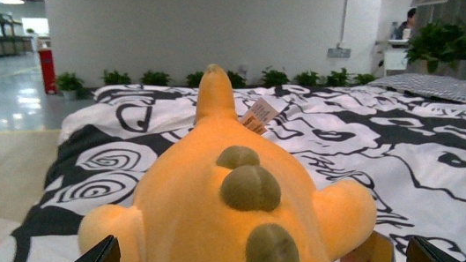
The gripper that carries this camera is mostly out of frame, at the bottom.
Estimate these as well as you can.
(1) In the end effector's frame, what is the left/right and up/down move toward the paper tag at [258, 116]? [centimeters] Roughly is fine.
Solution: Move the gripper 1 centimeter right and 4 centimeters down.
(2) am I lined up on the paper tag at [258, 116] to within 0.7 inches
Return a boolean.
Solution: false
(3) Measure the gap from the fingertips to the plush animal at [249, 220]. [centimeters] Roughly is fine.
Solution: Looks like 2 centimeters.
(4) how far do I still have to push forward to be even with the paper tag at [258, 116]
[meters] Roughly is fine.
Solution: About 0.20 meters, forward only.
